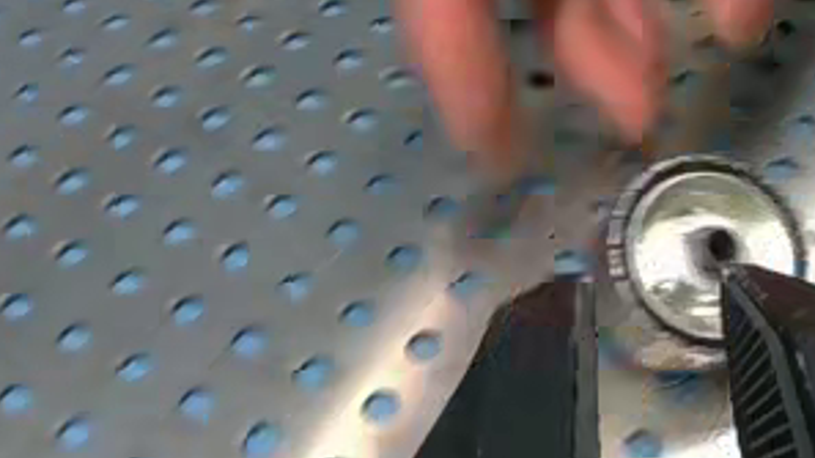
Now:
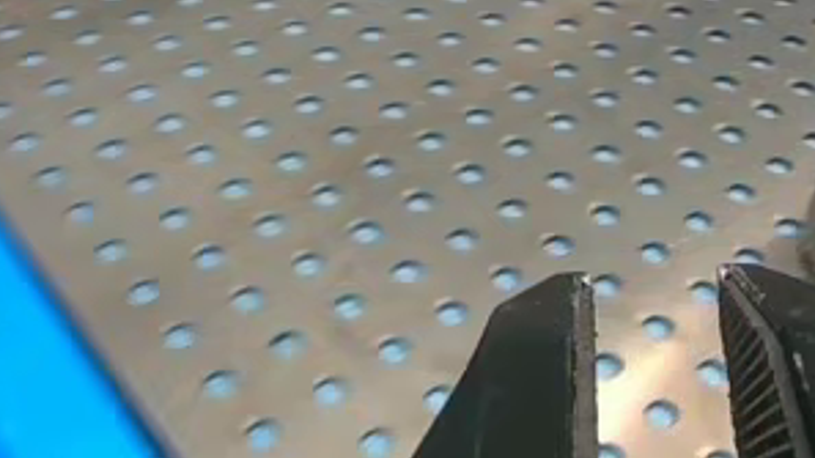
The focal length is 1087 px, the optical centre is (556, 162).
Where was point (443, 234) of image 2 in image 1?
[52, 338]
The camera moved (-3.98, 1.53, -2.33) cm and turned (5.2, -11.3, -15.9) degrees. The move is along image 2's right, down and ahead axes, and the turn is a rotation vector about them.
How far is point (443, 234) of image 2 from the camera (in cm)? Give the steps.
Same point in image 1: (52, 338)
Lens distortion: small
With the camera's turn undone = (52, 338) rotated by (-5.2, 11.3, 15.9) degrees = (247, 315)
Disparity in x = 247 - 443 = -196 px
Pixels from centre = 247 - 556 = -309 px
Depth = (focal length * move right - pixels from centre * move ahead) / disparity = (1087 * (-3.98) - (-309) * (-2.33)) / (-196) = (-4326.26 - 719.97) / (-196) = -5046.23 / (-196) = 25.7 cm
